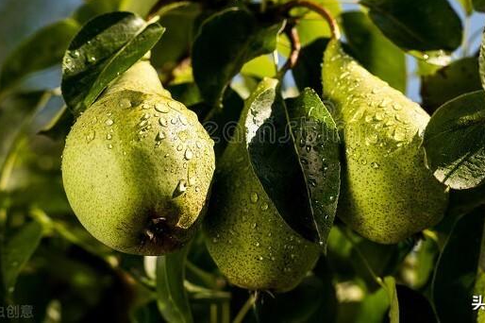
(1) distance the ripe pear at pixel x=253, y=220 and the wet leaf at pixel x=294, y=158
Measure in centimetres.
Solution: ~3.6 cm.
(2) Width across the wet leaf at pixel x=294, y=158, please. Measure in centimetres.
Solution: ~4.2 cm.
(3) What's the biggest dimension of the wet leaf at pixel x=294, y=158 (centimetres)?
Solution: ~8.3 cm.
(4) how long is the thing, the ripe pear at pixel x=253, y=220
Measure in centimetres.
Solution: ~9.3 cm.
